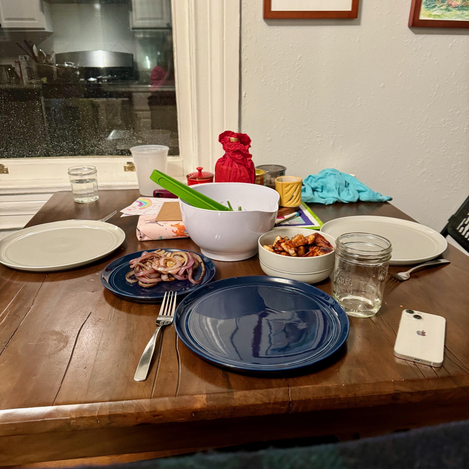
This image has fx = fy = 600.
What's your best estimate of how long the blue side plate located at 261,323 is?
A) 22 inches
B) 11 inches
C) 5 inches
B) 11 inches
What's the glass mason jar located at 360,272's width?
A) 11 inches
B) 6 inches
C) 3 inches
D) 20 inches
C) 3 inches
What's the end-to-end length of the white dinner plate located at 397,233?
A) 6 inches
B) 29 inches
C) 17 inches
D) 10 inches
D) 10 inches
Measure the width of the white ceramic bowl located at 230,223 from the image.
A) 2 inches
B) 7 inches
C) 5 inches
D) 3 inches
B) 7 inches
